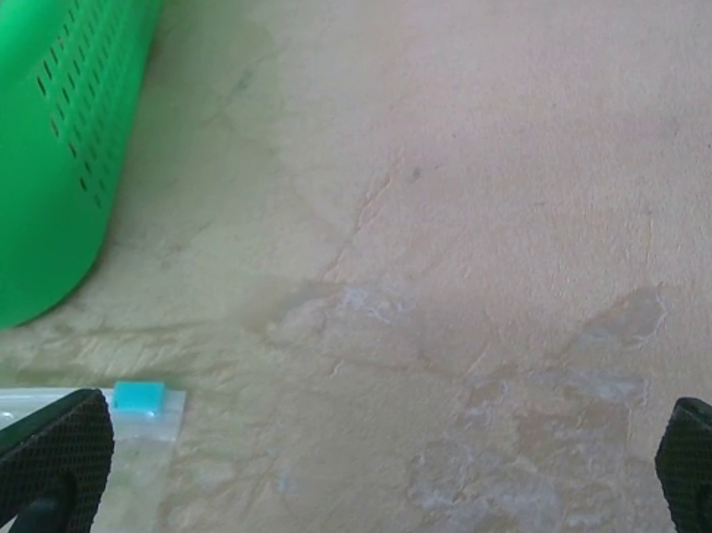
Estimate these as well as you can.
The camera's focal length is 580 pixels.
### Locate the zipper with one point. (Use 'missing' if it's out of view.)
(3, 407)

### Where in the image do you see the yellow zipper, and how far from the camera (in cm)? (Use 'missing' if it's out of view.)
missing

